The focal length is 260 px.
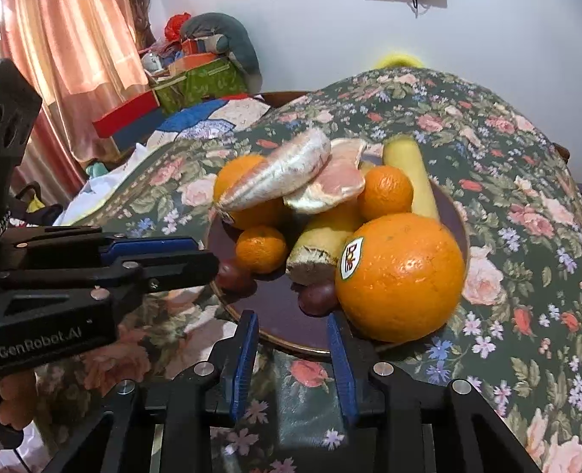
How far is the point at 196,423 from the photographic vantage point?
0.051 metres

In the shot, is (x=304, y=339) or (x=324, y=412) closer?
(x=324, y=412)

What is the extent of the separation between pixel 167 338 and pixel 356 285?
12.2 cm

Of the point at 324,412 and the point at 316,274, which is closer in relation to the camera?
the point at 324,412

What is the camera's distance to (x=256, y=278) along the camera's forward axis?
176 millimetres

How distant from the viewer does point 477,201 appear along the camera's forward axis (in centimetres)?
20.1

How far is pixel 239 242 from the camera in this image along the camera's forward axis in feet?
0.563

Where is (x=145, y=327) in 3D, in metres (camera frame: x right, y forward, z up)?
(-0.100, 0.154, -0.060)

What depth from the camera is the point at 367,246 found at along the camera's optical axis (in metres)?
0.115

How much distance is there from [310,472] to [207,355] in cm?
8.8

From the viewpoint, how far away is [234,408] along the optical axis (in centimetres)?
6.2

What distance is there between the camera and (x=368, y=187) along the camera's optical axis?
146 millimetres

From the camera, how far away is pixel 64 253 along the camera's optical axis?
0.346 feet

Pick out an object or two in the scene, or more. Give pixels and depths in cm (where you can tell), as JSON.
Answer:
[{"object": "dark plate", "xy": [277, 301], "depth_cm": 16.2}, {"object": "curtain", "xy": [63, 57]}]

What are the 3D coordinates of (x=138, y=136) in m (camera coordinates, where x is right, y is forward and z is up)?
(-0.629, 0.911, 0.427)

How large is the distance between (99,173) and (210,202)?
158.2 centimetres

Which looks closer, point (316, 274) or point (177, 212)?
point (316, 274)

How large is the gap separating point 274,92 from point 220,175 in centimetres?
88.7
